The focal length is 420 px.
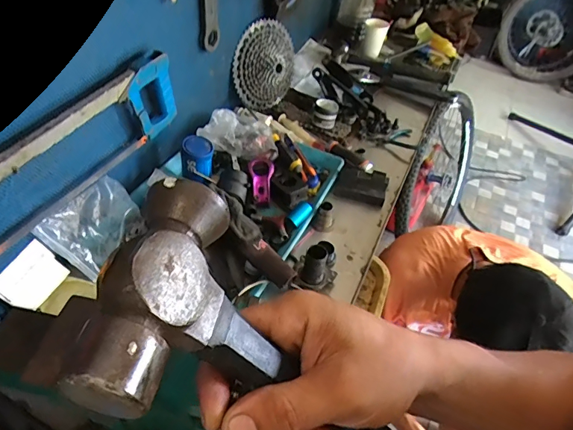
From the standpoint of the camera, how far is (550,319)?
24.94 inches

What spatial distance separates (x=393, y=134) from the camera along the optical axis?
1.02 m

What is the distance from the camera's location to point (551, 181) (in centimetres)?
233.6

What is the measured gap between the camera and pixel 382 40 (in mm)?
1257

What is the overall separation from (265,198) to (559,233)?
1860mm

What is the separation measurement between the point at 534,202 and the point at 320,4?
159.9 centimetres

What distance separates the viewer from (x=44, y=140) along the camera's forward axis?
0.48 m

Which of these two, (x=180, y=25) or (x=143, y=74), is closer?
(x=143, y=74)

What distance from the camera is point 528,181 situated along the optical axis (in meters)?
2.29

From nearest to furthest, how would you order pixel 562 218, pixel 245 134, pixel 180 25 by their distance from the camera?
1. pixel 180 25
2. pixel 245 134
3. pixel 562 218

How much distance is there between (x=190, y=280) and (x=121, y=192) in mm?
516

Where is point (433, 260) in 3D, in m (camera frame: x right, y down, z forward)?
(0.287, 0.089, 0.856)

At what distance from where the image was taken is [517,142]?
8.434ft

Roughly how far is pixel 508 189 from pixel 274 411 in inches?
92.70

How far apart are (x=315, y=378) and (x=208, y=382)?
5.4 centimetres

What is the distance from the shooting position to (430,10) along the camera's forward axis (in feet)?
4.47

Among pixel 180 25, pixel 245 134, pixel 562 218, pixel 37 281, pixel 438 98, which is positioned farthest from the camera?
pixel 562 218

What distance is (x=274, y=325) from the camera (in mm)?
226

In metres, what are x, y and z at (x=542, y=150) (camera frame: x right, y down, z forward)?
(1.449, -0.366, 2.509)

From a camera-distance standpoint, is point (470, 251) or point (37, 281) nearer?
point (37, 281)

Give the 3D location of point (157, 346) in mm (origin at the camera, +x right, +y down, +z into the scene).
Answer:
(-48, 49, 156)

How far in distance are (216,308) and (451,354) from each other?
0.16 meters
